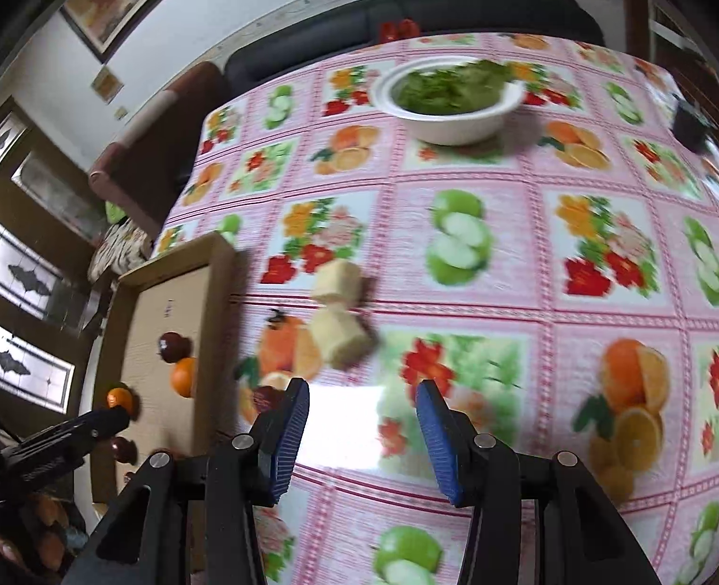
For this image, is the camera closer to the point at (x=193, y=120) or not, when compared with the point at (x=297, y=476)?
Answer:
no
Give me the depth of the point at (x=558, y=137).
Answer:
21 centimeters
I'm trying to figure out if the point at (x=530, y=250) or the point at (x=434, y=483) is closer to the camera. Which?
Answer:
the point at (x=434, y=483)
